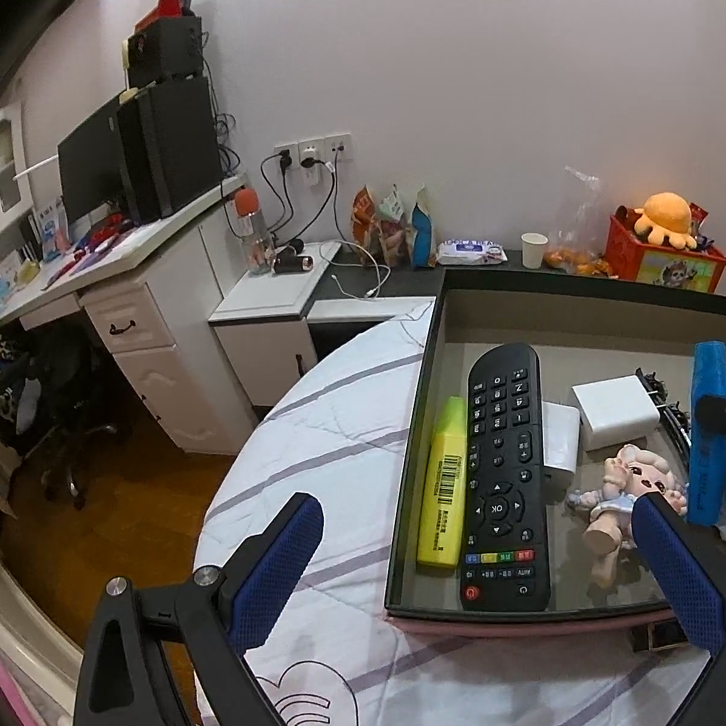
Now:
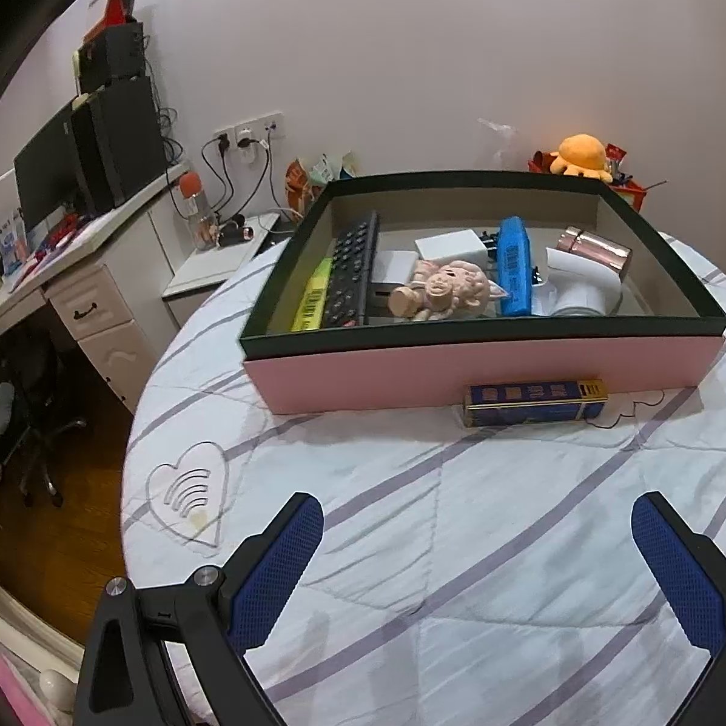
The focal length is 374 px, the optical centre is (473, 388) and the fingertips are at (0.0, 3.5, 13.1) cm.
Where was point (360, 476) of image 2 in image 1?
[524, 725]
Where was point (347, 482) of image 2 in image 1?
out of view
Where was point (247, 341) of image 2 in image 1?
[395, 609]
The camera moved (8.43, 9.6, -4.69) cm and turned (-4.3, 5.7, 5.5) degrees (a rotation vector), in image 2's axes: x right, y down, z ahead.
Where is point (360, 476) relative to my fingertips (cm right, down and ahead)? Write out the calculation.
Match in image 1: (524, 725)
Lens distortion: too large to triangulate
Depth ≈ 18.0 cm
Right of the camera ≈ -5.7 cm
Down from the camera ≈ 4.5 cm
Offset = (right, down, depth) - fingertips = (-5.7, 4.5, 18.0) - (0.0, 3.5, 13.1) = (-5.7, 1.0, 4.9) cm
If I closed now, would that point be between the fingertips? no
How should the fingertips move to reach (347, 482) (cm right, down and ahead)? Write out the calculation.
Match in image 1: out of view, so can't triangulate
Depth ≈ 17.7 cm
Right of the camera ≈ -6.4 cm
Down from the camera ≈ 4.8 cm
Offset = (right, down, depth) - fingertips = (-6.4, 4.8, 17.7) - (0.0, 3.5, 13.1) = (-6.4, 1.3, 4.6) cm
If I closed now, would that point be between the fingertips? no
